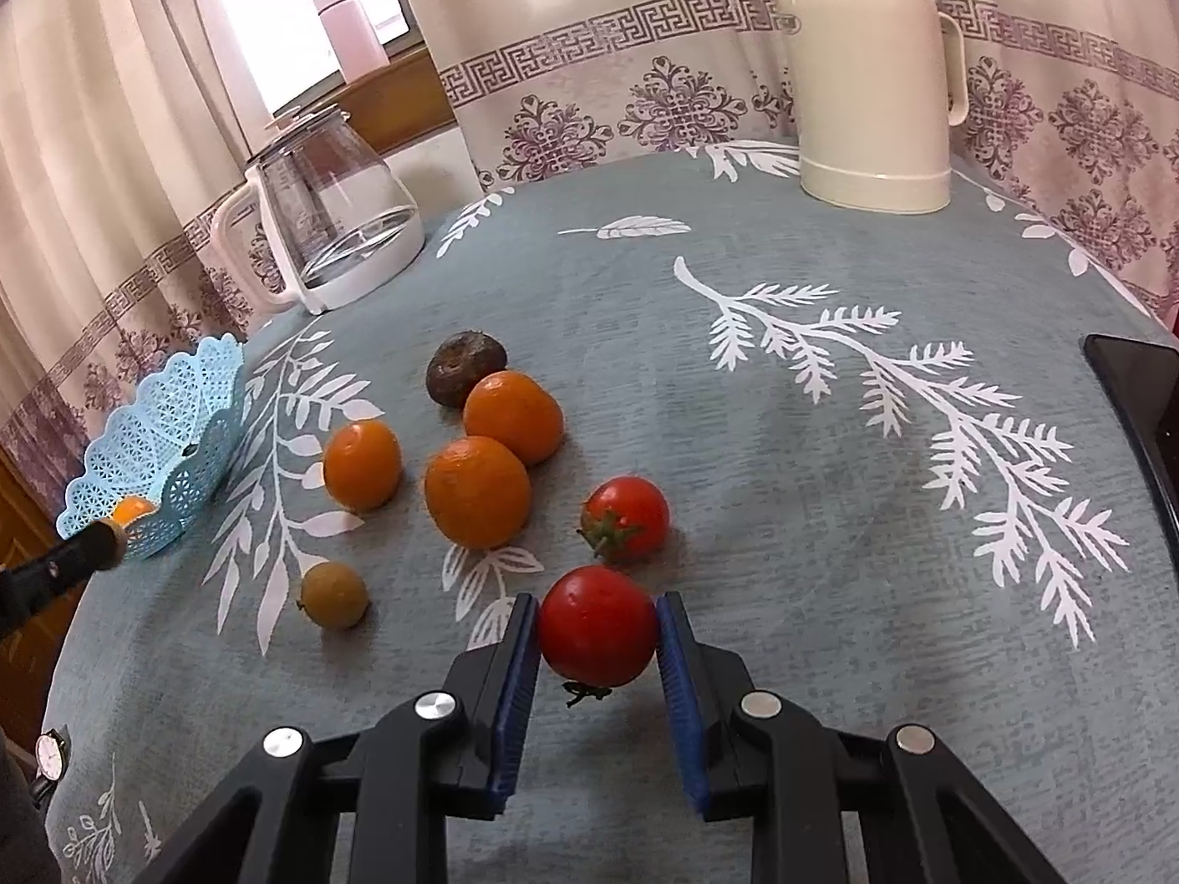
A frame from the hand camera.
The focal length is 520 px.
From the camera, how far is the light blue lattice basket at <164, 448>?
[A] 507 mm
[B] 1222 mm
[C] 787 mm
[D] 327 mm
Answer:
[D]
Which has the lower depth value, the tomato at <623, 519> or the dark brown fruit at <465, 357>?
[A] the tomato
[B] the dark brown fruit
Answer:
[A]
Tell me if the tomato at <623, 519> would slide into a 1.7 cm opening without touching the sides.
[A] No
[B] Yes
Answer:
[A]
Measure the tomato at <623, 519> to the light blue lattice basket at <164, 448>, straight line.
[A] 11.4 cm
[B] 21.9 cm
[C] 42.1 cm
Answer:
[C]
